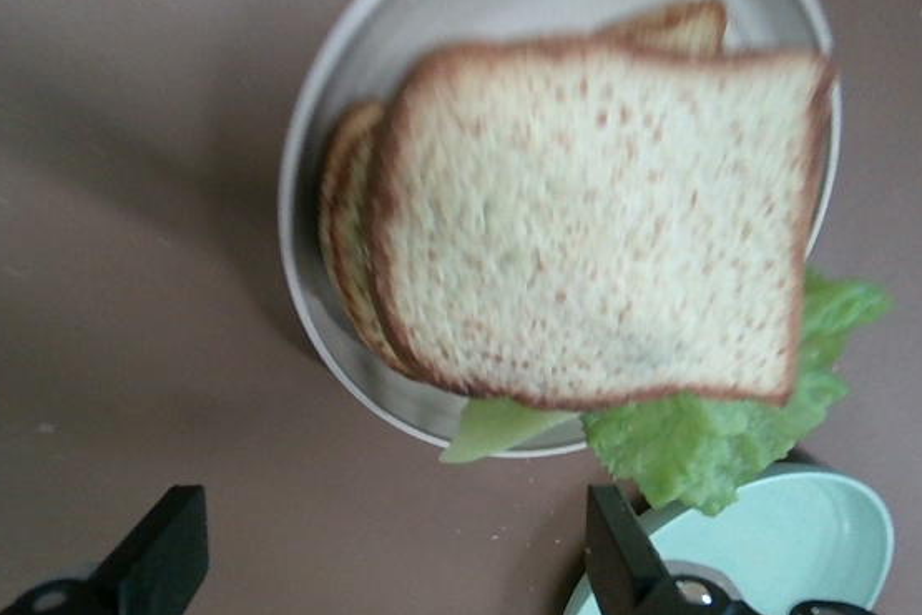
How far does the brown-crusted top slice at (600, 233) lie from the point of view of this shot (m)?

about 0.147 m

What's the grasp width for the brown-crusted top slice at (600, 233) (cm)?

about 10.5 cm

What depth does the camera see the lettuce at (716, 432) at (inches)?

about 7.2 in

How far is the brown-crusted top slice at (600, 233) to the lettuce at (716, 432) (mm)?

about 80 mm

